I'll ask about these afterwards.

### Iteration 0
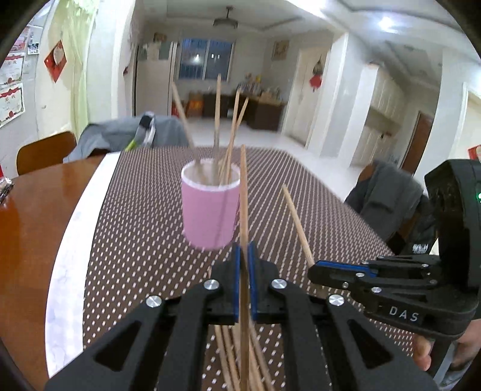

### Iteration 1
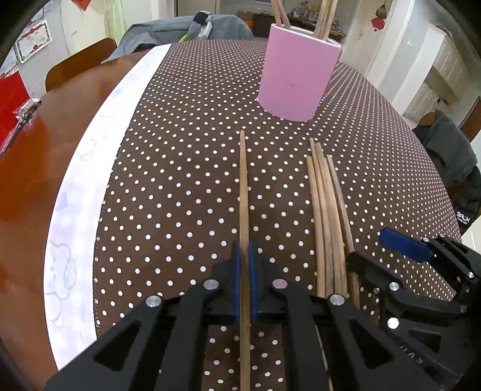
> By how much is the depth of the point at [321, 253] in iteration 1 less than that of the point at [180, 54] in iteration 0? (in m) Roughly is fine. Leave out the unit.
2.9
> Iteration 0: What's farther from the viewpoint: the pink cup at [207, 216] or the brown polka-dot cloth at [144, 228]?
brown polka-dot cloth
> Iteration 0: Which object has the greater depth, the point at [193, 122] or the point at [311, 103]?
point at [193, 122]
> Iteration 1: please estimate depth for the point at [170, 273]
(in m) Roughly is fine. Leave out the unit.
0.1
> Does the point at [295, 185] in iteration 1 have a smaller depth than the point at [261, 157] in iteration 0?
Yes.
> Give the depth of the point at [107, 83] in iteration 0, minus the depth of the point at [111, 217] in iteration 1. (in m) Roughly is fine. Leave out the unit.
1.3
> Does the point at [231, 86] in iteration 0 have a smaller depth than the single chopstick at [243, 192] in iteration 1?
No.
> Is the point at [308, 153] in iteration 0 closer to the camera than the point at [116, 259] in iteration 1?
No.
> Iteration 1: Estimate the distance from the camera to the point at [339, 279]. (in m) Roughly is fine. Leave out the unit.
0.1
